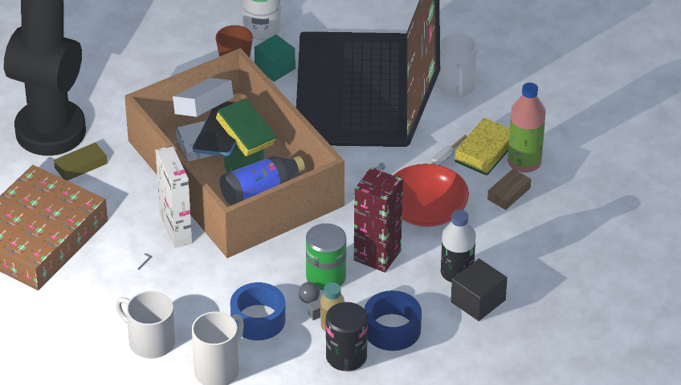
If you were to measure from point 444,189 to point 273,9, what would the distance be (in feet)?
1.863

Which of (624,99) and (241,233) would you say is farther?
(624,99)

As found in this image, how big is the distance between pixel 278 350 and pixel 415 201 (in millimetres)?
456

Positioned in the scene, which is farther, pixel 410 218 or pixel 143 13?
pixel 143 13

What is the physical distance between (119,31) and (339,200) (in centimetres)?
68.5

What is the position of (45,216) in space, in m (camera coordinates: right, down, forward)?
(-0.550, 0.046, 4.661)

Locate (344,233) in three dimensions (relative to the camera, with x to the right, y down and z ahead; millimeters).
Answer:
(7, 76, 4563)

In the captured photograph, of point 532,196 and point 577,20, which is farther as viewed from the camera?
point 577,20

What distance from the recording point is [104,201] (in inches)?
184.92

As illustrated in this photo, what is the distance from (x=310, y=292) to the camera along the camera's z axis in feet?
14.961

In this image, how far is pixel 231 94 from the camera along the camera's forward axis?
4.847m

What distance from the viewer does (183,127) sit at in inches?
192.14

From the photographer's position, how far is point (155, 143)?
4.767 meters

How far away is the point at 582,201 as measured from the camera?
4780 millimetres

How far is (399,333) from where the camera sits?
14.678ft

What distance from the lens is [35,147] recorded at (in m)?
4.850

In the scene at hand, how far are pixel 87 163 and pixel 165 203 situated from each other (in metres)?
0.237
